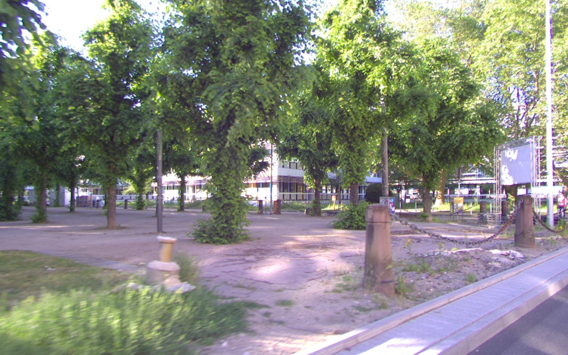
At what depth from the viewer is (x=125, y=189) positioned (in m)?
69.5

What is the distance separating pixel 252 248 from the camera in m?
9.17

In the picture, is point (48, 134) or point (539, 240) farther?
point (48, 134)

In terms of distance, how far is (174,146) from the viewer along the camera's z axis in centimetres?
2277

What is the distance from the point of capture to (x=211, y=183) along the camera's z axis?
34.6ft

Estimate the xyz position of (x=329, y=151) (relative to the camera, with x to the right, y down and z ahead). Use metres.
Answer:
(2.75, -1.50, 23.78)

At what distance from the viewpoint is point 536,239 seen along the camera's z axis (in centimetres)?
1073

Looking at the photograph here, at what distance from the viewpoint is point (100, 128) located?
13.6 m

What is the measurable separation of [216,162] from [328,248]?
401cm

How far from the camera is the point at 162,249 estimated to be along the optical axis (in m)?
9.04

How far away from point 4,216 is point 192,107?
59.5 ft

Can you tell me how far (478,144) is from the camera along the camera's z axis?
1824cm

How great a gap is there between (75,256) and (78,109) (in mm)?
7051

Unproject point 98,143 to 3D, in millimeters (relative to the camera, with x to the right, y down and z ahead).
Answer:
(-7334, -1281, 14423)

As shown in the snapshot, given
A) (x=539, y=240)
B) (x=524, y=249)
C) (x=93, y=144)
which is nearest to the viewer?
(x=524, y=249)

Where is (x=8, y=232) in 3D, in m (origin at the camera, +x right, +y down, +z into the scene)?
(-10.12, 1.95, 13.05)

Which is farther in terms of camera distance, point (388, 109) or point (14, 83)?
point (388, 109)

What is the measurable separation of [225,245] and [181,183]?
82.0 feet

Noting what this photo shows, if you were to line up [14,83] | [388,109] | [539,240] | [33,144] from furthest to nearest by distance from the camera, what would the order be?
[33,144], [388,109], [539,240], [14,83]

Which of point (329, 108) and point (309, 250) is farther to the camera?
point (329, 108)

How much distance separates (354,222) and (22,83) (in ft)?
37.9

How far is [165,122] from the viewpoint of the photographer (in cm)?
1055

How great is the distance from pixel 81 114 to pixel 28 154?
26.5ft
